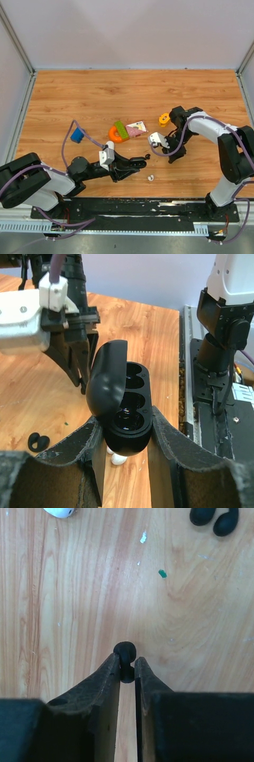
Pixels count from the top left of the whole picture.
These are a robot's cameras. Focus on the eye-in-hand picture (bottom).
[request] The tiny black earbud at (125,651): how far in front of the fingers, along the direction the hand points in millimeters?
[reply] 6 mm
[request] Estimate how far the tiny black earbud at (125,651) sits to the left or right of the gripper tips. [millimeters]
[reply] 1 mm to the left
